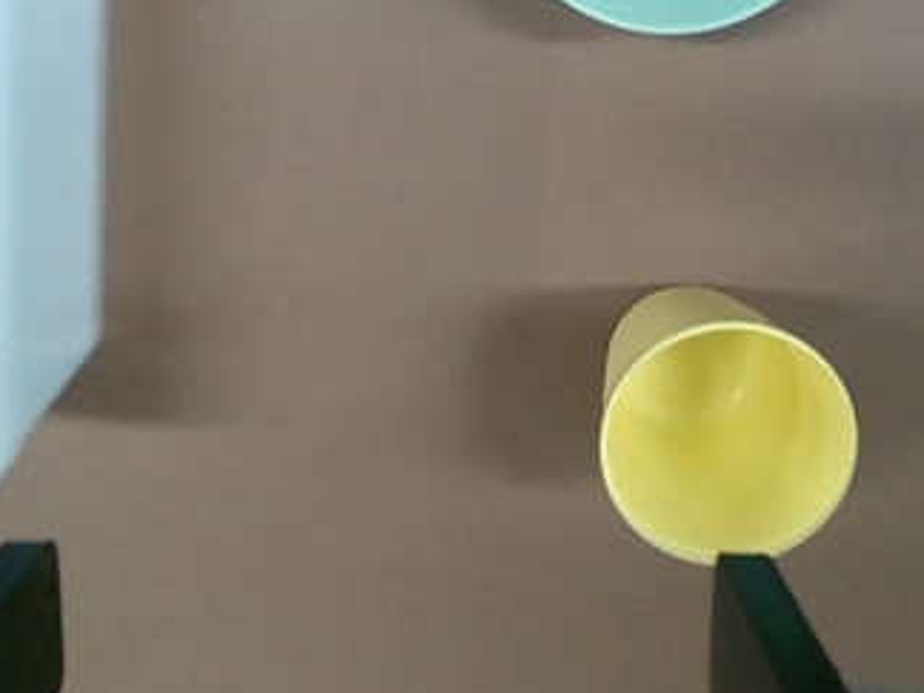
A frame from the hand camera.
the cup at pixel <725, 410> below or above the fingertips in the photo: Above
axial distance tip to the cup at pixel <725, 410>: 24 cm
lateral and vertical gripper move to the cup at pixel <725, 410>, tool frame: Right: 11 cm; down: 4 cm
